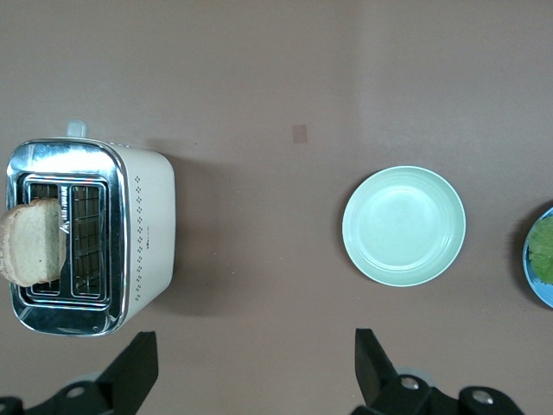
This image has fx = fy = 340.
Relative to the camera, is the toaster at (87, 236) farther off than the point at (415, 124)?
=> No
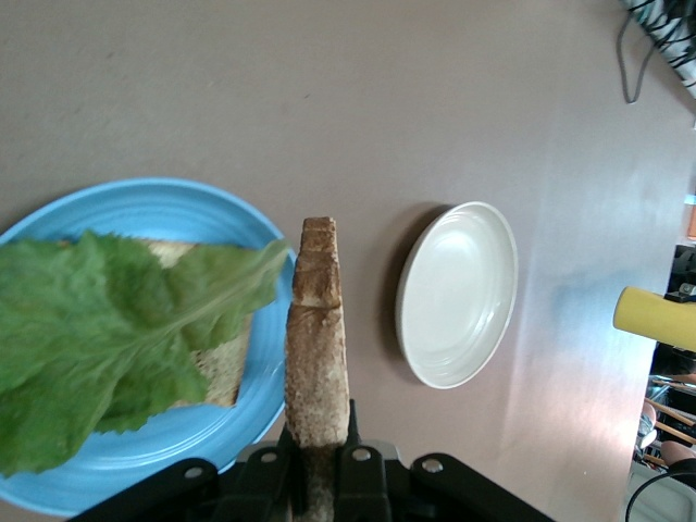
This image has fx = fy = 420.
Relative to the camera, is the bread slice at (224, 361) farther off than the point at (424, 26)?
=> No
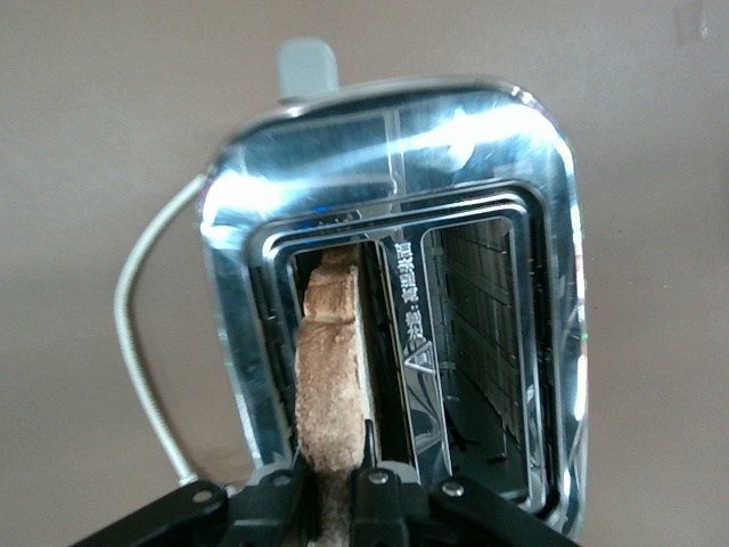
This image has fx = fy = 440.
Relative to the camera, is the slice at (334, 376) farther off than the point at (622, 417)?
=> No
